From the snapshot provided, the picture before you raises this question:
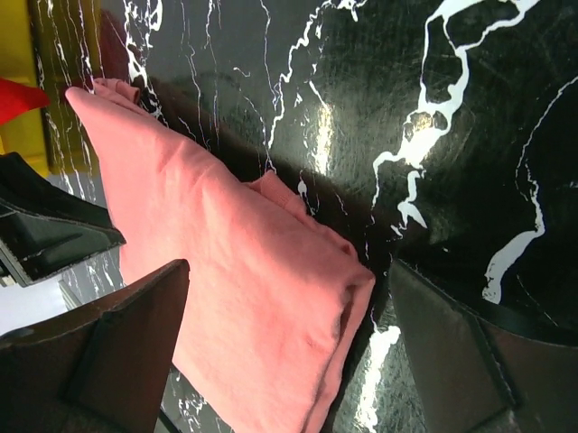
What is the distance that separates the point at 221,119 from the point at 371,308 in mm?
133

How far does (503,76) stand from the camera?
105 millimetres

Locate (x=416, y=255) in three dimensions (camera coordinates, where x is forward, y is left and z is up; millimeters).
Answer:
(144, -51, -14)

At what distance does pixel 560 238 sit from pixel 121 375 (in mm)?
132

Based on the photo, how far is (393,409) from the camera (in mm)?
180

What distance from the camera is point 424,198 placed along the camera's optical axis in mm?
134

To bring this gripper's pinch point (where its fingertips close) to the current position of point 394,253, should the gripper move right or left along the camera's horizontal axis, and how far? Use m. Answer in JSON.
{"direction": "right", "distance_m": 0.045}

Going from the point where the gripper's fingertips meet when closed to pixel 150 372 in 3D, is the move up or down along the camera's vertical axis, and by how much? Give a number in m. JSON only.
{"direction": "down", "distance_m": 0.028}

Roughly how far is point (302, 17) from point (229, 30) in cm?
4.9

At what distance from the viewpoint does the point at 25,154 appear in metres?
0.479

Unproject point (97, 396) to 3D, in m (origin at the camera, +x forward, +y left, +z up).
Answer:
(0.080, 0.045, -0.040)

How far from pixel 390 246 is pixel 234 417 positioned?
0.176m

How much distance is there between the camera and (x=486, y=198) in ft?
0.389

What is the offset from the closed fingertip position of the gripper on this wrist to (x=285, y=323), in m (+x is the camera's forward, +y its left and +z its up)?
(0.022, 0.002, -0.030)

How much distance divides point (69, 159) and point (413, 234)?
451 mm

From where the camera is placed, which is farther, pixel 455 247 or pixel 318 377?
pixel 318 377

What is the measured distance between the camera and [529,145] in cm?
10.6

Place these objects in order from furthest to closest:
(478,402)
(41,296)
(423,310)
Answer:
(41,296)
(423,310)
(478,402)

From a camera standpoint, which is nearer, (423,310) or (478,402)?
(478,402)

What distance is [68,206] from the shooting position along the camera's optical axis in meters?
0.331

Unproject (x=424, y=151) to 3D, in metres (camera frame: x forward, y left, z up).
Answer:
(0.128, -0.048, 0.025)

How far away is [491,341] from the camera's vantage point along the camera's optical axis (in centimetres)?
7.5

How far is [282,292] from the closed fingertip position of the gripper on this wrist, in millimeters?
19

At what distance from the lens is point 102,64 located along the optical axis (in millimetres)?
292

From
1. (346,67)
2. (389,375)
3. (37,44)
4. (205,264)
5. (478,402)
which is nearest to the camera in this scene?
(478,402)

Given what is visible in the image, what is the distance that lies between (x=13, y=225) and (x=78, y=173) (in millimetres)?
166
